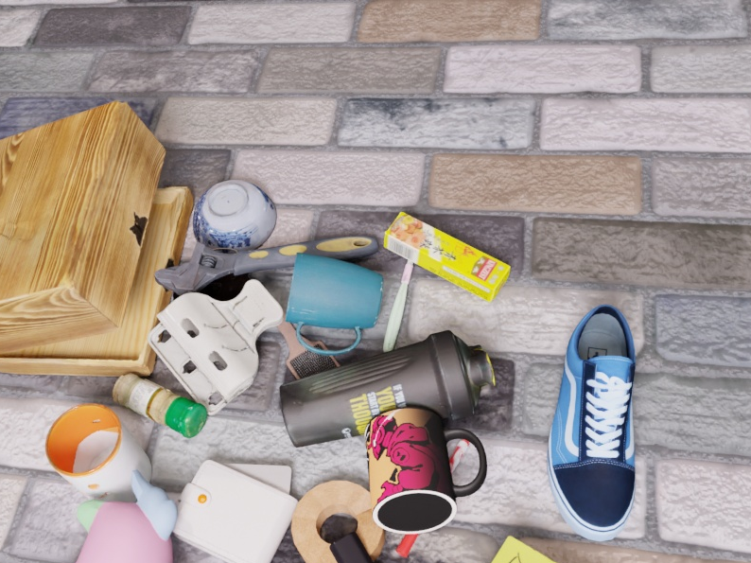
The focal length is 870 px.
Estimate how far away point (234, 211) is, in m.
1.09
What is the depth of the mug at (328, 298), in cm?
99.4
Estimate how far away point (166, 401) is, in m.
0.97
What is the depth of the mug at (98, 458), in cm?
93.1
